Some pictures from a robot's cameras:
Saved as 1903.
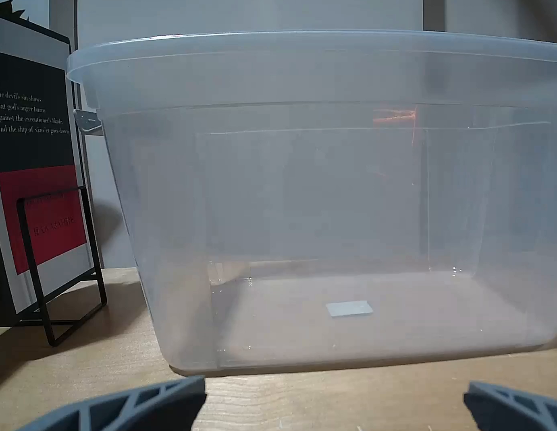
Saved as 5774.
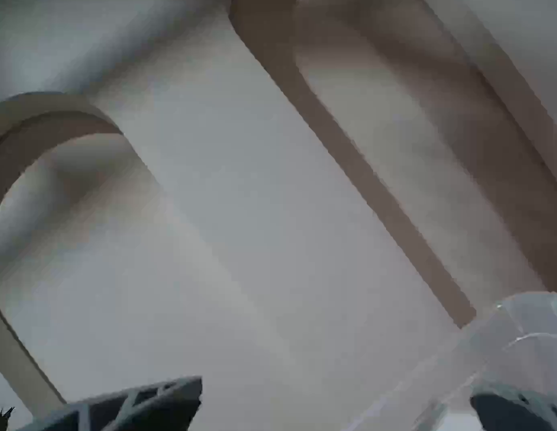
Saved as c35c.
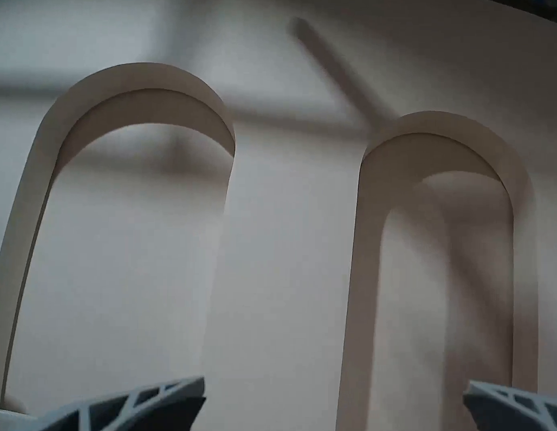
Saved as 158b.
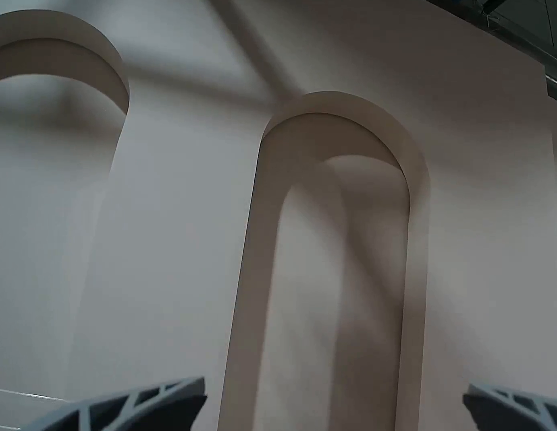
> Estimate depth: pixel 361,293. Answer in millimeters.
Approximately 1707 mm.
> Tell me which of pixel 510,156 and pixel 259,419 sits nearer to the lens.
Pixel 259,419.
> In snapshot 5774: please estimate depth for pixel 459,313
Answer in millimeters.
Approximately 1417 mm.
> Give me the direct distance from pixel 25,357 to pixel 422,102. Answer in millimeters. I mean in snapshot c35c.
Approximately 1935 mm.
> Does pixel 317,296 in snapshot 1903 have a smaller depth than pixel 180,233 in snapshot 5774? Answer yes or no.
Yes.
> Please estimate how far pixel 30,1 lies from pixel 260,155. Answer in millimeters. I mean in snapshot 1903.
Approximately 1590 mm.
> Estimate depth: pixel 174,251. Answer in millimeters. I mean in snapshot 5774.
Approximately 1433 mm.
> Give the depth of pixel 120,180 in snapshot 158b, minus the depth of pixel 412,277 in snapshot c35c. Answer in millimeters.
-216 mm.
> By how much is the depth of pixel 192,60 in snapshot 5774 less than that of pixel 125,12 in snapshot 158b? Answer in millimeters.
237 mm.
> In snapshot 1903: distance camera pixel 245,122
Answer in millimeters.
Approximately 240 mm.
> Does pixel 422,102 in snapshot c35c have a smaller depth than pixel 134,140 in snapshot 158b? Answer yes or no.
No.
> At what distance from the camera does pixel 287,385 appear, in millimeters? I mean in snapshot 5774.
Approximately 1359 mm.
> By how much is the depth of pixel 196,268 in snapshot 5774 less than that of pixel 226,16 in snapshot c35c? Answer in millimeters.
377 mm.
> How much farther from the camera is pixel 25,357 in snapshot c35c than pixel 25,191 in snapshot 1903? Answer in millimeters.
1106 mm.
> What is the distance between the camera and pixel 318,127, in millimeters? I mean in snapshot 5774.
Approximately 1522 mm.
